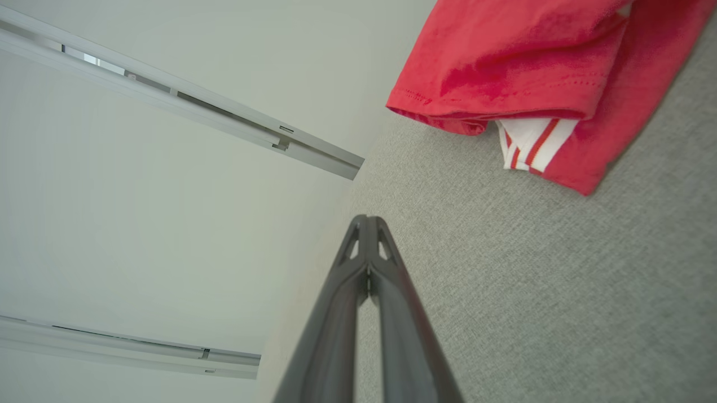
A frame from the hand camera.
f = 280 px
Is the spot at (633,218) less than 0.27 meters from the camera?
Yes.
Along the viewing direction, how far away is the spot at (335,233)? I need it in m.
0.407 meters.
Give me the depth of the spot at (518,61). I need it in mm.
143 millimeters.
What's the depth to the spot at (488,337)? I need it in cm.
15.4 centimeters.
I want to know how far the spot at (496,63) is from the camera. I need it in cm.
15.1 centimeters.
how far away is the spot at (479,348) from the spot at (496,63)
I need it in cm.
16.1 centimeters.
